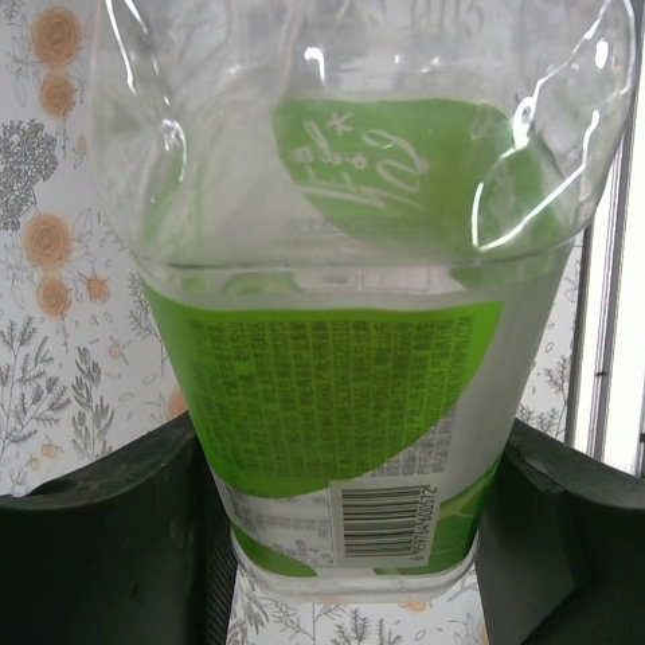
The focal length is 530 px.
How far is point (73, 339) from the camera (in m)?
0.397
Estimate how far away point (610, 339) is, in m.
0.329
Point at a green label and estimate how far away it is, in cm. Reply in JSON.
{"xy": [305, 399], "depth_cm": 6.9}
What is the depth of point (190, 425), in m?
0.103
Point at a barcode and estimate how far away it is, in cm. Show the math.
Location: (386, 524)
Endpoints: (337, 523), (434, 523)
Apparent size = 434 - 337 = 97 px
True size: about 1.7 cm
Distance = focal length * true size / apparent size = 530 * 1.7 / 97 = 9.3 cm
